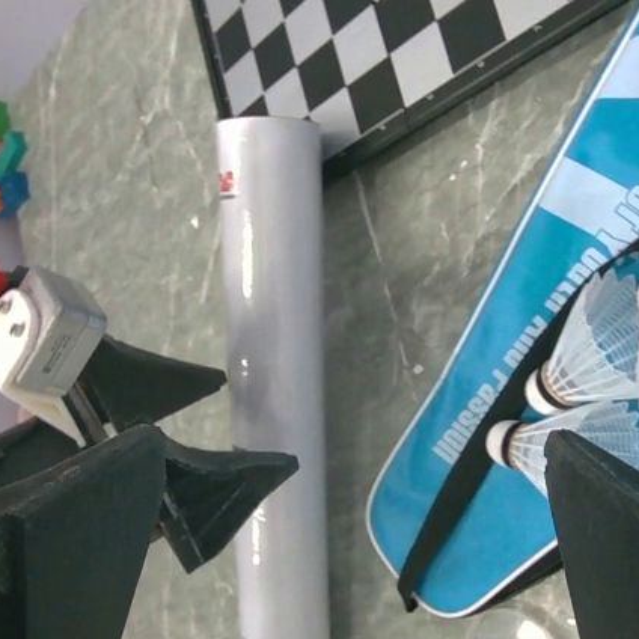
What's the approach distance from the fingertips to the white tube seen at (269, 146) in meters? 0.261
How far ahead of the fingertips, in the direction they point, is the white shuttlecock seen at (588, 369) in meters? 0.105
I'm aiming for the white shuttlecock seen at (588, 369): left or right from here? right
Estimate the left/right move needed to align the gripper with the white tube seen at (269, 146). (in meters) 0.059 to the left
